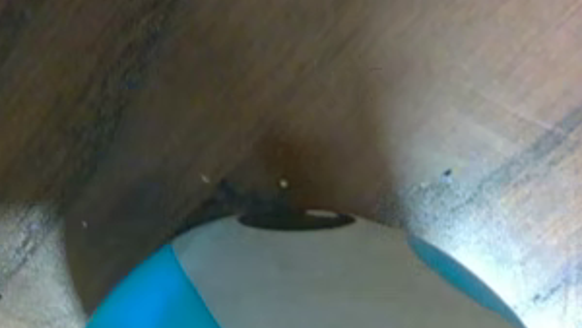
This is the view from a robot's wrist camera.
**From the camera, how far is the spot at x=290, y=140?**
9.3 cm

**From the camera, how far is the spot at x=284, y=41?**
8.8 cm

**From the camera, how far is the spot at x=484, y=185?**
10.3 cm

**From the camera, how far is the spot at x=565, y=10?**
9.7 cm

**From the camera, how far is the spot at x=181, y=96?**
8.7 cm

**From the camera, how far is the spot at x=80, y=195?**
8.8 cm

